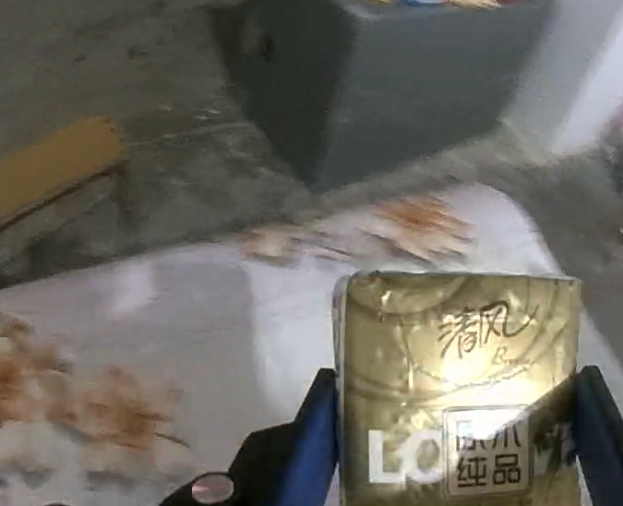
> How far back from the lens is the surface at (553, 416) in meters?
0.098 m
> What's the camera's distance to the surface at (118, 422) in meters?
0.303 m
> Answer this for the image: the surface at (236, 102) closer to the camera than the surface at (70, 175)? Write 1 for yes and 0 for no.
0
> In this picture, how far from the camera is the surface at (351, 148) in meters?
1.077 m
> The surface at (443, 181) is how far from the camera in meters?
1.228 m
